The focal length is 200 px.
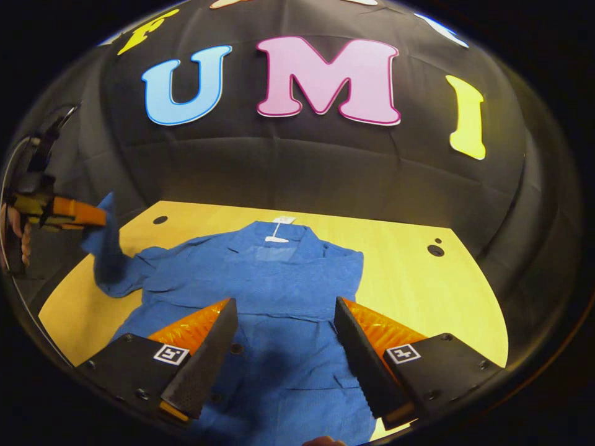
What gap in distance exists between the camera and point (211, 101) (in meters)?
0.405

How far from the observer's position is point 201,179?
1.901 feet

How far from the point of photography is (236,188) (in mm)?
587

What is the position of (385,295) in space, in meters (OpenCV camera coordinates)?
(0.161, 0.146, 0.311)

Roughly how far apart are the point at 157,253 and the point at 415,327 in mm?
552

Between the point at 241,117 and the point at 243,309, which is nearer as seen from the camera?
the point at 243,309

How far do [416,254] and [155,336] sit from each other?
509mm

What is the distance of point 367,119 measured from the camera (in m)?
0.395

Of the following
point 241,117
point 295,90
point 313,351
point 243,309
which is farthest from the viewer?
point 241,117

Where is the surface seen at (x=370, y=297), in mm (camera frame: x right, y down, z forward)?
(130, 147, 310)

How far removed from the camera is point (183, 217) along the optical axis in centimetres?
55.7

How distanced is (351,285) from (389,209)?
34.4cm

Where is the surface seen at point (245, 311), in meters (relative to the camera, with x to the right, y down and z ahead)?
(-0.076, 0.149, 0.261)

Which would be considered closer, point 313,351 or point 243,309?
point 313,351

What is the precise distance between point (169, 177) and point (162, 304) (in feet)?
1.745

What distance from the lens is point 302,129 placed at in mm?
445

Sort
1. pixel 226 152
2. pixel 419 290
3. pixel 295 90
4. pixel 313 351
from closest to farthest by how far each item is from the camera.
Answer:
pixel 313 351, pixel 419 290, pixel 295 90, pixel 226 152

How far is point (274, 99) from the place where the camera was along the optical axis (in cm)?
40.0

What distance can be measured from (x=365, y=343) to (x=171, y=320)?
28.6 centimetres

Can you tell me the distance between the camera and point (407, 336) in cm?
7.9

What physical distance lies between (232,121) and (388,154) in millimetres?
419

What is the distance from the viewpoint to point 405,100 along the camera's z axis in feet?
1.109

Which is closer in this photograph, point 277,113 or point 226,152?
point 277,113
